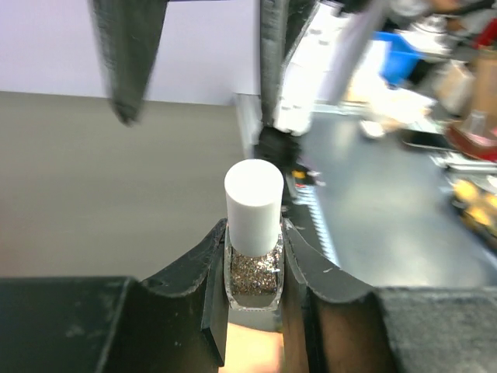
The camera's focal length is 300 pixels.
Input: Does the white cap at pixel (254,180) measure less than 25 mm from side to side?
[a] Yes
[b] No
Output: a
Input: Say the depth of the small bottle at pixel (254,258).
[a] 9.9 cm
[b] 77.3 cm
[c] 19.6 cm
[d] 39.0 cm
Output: a
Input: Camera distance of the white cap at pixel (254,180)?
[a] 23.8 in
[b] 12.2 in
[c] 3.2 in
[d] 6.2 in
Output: c
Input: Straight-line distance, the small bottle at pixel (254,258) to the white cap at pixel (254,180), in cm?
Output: 3.0 cm
